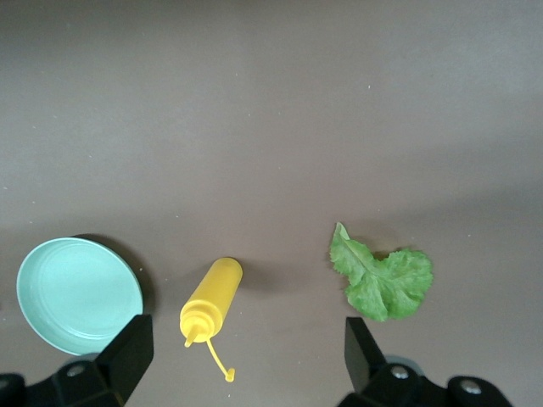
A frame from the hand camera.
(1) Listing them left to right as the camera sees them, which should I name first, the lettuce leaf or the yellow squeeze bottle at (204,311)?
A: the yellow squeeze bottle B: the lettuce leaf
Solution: A: the yellow squeeze bottle
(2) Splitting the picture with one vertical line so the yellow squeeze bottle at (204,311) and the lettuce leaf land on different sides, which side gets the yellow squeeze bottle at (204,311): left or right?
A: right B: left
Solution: B: left
